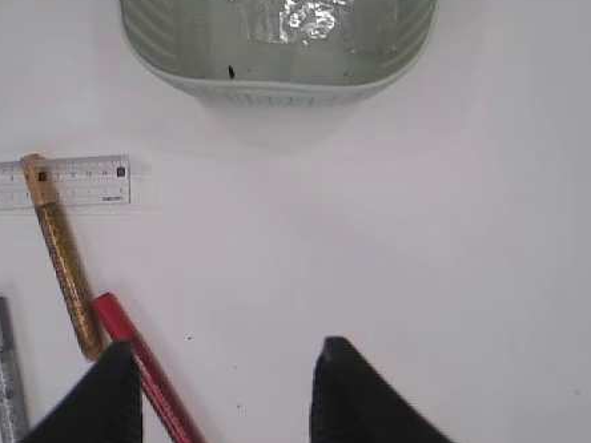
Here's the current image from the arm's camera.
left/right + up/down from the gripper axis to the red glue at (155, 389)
37 millimeters left, 177 millimeters down
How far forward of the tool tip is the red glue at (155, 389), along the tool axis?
around 212 millimeters
